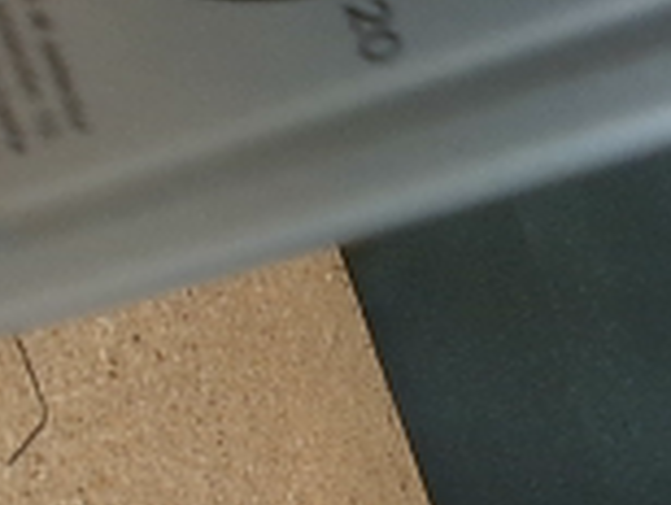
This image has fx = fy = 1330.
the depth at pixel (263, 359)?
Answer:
~0.384 m
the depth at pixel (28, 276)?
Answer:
~0.094 m
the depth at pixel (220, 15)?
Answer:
~0.086 m
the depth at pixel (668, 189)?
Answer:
~0.452 m
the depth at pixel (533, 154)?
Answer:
~0.087 m
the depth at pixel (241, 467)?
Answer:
~0.349 m
